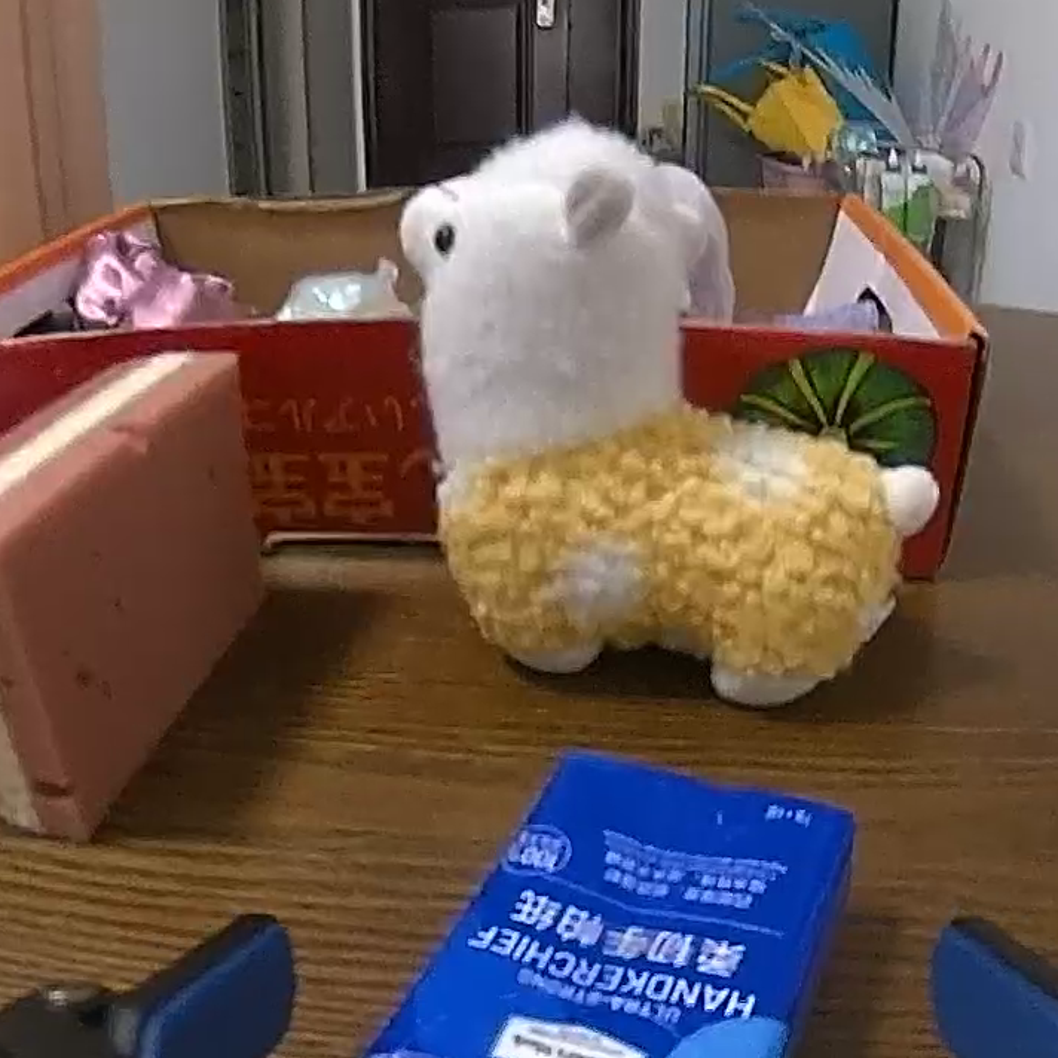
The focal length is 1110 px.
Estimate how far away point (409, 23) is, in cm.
411.2
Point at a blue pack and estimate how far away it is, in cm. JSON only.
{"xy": [586, 1054], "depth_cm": 14.3}
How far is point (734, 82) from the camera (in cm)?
246.4
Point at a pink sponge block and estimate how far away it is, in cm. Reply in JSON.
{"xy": [75, 578], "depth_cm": 19.5}
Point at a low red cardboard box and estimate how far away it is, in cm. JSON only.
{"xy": [338, 430], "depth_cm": 28.4}
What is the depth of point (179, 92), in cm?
274.9
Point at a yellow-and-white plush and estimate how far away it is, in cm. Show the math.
Location: (602, 511)
Opposite edges: (420, 194), (812, 687)
Span in pixels = sqrt((812 - 420)^2 + (687 - 194)^2) = 630 px
Real span ≈ 14.0 cm
Depth = focal length * real span / span in pixels = 1110 * 14.0 / 630 = 24.7 cm
